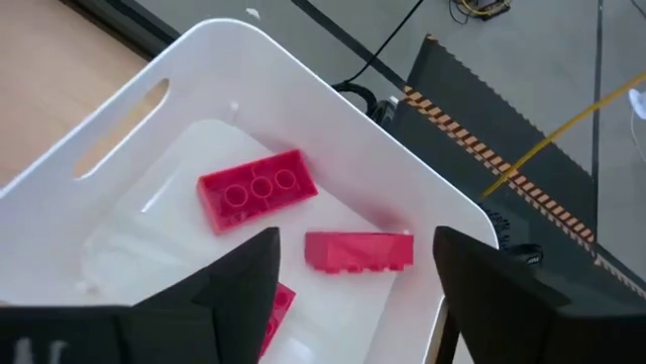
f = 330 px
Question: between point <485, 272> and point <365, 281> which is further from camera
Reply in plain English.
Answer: Checking point <485, 272> against point <365, 281>, the farther from the camera turns out to be point <365, 281>.

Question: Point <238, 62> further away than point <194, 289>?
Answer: Yes

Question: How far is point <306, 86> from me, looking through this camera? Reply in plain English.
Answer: From the viewpoint of this photo, point <306, 86> is 16.1 centimetres away.

